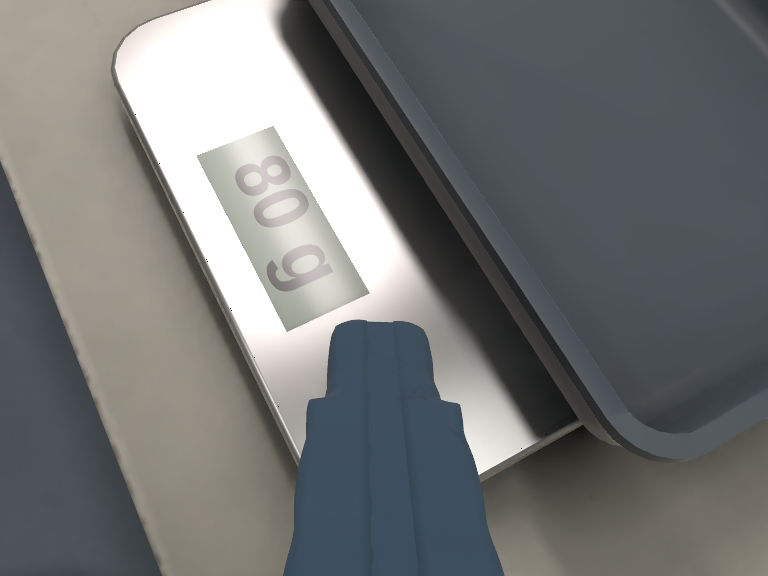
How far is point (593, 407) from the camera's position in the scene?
14.6 cm

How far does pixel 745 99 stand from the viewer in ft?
0.728

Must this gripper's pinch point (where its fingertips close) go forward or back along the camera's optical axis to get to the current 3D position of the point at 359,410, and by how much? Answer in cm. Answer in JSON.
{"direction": "back", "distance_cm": 4.4}

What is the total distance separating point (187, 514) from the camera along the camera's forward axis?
18.1cm

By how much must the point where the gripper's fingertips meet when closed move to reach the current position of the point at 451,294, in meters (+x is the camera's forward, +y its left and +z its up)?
(0.023, -0.019, 0.014)

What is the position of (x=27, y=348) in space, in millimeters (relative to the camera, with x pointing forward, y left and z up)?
(968, 480, -81)

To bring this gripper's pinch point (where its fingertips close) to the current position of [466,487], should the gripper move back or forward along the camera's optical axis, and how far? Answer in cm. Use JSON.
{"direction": "back", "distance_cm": 6.2}

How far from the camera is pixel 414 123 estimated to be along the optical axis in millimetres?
170

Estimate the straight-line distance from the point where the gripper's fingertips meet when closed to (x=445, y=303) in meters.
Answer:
0.030

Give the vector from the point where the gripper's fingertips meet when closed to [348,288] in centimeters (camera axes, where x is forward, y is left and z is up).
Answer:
(2.2, 0.8, 1.5)

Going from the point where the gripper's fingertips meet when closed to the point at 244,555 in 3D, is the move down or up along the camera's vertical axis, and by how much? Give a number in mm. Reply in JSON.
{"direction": "down", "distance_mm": 51}

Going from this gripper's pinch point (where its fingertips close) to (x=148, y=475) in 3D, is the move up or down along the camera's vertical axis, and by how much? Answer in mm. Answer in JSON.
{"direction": "down", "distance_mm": 33}

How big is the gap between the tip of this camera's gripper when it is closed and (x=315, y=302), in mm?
28

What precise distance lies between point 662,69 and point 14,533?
3.003 feet

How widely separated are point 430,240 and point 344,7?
0.211 feet

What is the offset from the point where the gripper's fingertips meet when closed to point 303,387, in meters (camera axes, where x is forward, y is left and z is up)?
(0.010, 0.018, -0.009)

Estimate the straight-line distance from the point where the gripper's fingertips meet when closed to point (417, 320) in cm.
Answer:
2.3

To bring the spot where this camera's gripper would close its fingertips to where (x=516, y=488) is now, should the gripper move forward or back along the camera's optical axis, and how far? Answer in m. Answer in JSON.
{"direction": "forward", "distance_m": 0.021}

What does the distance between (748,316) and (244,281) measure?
134 millimetres

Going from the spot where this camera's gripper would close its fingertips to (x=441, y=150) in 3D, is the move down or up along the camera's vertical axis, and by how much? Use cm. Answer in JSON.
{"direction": "up", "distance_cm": 4.7}
